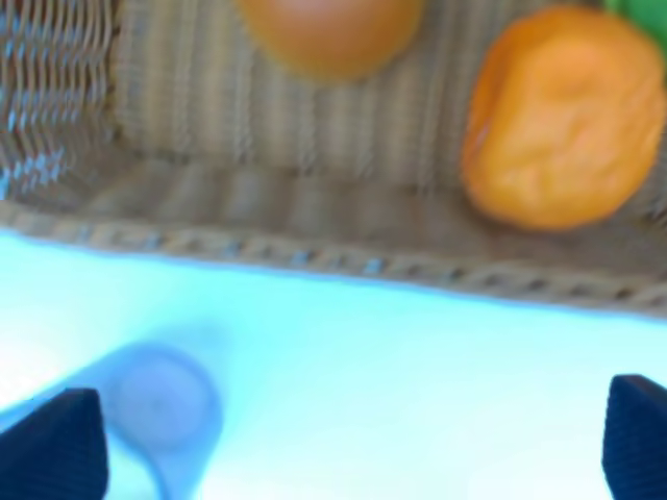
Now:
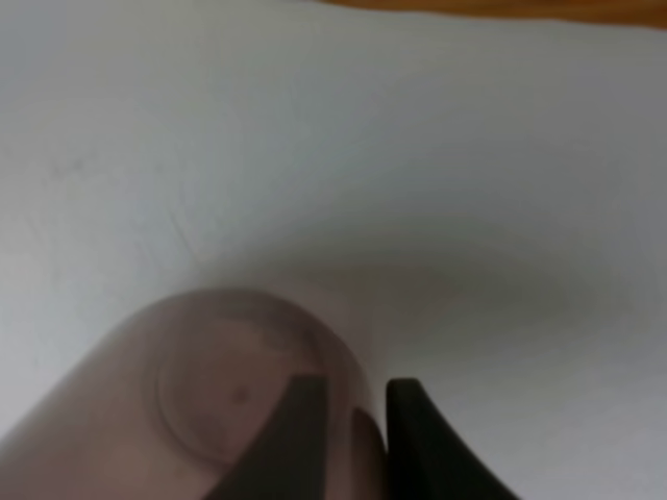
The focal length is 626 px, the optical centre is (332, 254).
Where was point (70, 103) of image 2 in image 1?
[39, 258]
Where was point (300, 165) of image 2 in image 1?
[161, 289]
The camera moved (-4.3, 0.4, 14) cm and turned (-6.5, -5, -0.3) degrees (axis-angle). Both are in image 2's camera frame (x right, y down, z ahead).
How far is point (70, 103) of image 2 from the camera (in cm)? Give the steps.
Same point in image 1: (39, 258)
Lens distortion: small
Corrected for the turn = (39, 258) rotated by (6.5, 5, 0.3) degrees = (102, 186)
Parallax in y = 186 - 103 = 83 px
Pixels from centre = 186 - 254 = -68 px
Depth = (focal length * move down - pixels from centre * move ahead) / parallax = (626 * 0.4 - (-68) * 14) / 83 = (250.4 - (-952)) / 83 = 1202.4 / 83 = 14.5 cm
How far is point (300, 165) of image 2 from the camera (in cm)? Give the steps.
Same point in image 1: (161, 289)
Lens distortion: small
Corrected for the turn = (161, 289) rotated by (6.5, 5, 0.3) degrees = (219, 217)
Parallax in x = 219 - 300 = -81 px
Pixels from centre = 219 - 332 = -113 px
Depth = (focal length * move right - pixels from centre * move ahead) / parallax = (626 * (-4.3) - (-113) * 14) / (-81) = (-2691.8 - (-1582)) / (-81) = -1109.8 / (-81) = 13.7 cm
